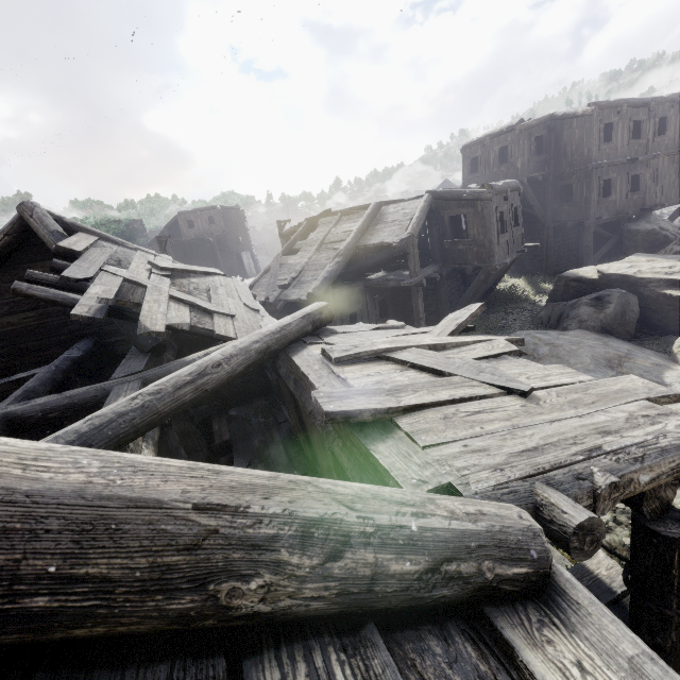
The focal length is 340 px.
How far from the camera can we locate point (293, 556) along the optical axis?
38.6 inches

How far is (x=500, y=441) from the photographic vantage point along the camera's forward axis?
8.61 feet

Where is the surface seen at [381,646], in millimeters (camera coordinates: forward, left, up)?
(1046, -129, -943)

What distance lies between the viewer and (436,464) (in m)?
2.35

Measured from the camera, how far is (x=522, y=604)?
4.59 ft

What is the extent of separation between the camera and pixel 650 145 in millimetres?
19297

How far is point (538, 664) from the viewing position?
1.14 m

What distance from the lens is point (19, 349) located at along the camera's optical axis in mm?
8203

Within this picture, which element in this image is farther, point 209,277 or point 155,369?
point 209,277

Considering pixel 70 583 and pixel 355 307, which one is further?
pixel 355 307

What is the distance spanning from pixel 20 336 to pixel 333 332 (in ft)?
25.8

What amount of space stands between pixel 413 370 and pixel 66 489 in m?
3.70

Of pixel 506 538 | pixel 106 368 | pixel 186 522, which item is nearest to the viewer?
pixel 186 522

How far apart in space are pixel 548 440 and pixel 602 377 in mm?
7277

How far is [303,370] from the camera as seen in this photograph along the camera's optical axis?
4.41 metres

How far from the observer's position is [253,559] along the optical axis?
925mm

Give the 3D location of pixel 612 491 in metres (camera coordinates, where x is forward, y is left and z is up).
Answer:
(2.34, -1.88, -1.04)

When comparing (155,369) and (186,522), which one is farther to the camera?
(155,369)

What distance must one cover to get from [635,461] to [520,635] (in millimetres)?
2003

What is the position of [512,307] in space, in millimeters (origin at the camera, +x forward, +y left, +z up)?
(16562, -8411, 1579)

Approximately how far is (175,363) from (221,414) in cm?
537

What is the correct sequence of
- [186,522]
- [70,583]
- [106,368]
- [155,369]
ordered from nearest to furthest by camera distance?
[70,583], [186,522], [155,369], [106,368]

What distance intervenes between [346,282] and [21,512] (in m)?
14.8
